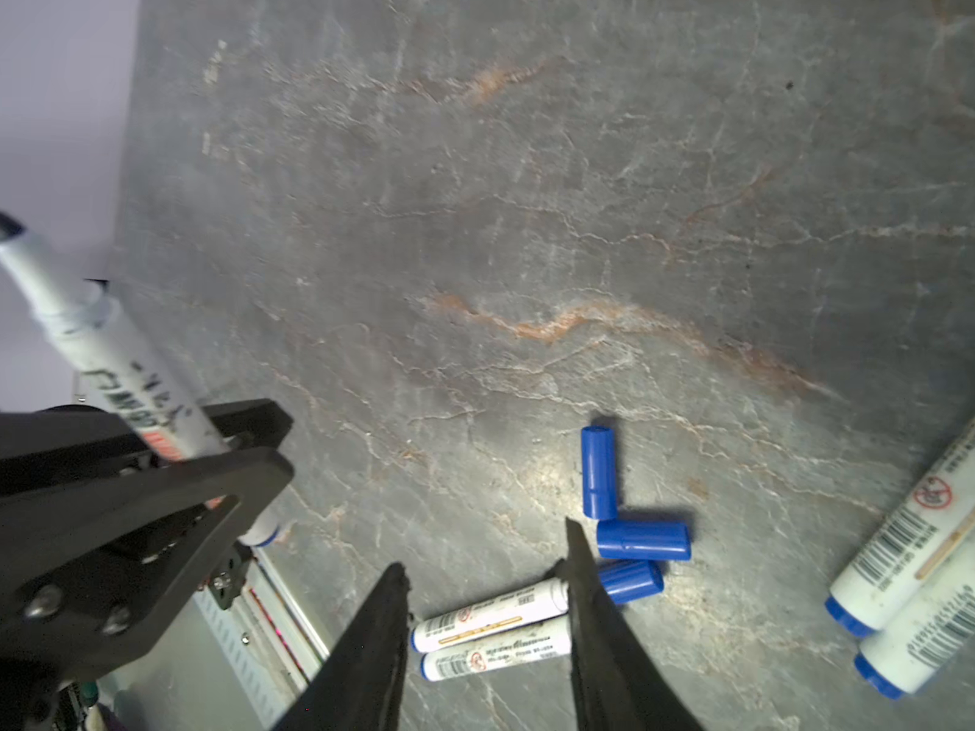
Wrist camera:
> If the screen darkens row by row starting at the top, which of the small cap located at (883, 686) or the blue cap located at (599, 465) goes dark first?
The blue cap
> If the image gets a direction arrow showing which way the gripper must move to reach the blue cap located at (599, 465), does it point left or right?
Right
> Which direction, right or left, would you tug the small cap located at (883, 686) to get it nearer the middle of the image?
Left
> If objects are stored in an array ordered by image column, with index 0 at the left, which gets the last index: the small cap located at (883, 686) or the blue cap located at (599, 465)?
The small cap
